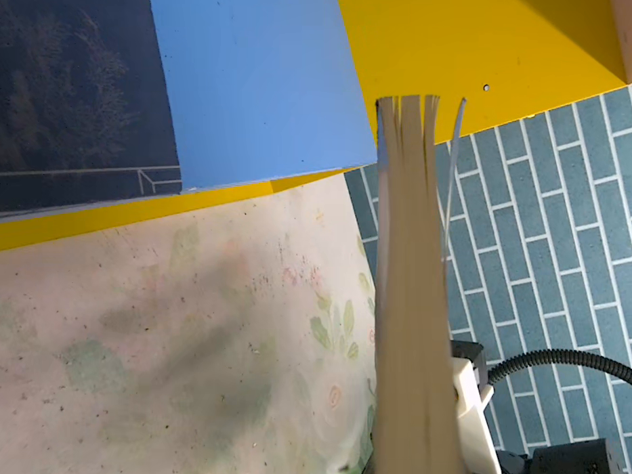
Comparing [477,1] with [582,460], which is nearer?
[582,460]

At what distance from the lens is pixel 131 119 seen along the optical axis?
0.615 ft

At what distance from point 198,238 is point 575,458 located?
35.4 cm

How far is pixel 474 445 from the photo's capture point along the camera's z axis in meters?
0.270

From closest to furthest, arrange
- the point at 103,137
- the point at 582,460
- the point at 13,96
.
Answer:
1. the point at 13,96
2. the point at 103,137
3. the point at 582,460

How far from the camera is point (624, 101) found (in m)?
0.583

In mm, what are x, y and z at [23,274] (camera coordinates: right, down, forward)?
(-168, 19, 321)

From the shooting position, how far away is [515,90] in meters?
0.401

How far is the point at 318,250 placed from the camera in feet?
2.046

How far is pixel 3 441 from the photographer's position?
0.970 ft

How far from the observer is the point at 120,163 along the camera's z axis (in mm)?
183

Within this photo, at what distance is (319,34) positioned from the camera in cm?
40.6

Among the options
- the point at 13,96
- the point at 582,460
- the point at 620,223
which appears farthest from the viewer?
the point at 620,223

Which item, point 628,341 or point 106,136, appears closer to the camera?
point 106,136

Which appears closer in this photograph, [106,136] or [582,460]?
[106,136]

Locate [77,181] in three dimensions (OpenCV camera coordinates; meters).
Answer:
(-0.074, -0.018, 0.169)

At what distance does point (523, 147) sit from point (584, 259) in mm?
195

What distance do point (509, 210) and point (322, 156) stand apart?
45.3 centimetres

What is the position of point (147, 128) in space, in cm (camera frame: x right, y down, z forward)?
(-6.2, -4.0, 19.4)

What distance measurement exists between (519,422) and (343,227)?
45.5cm

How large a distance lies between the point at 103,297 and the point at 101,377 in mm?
50

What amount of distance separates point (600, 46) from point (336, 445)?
1.643 feet

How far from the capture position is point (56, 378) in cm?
32.5
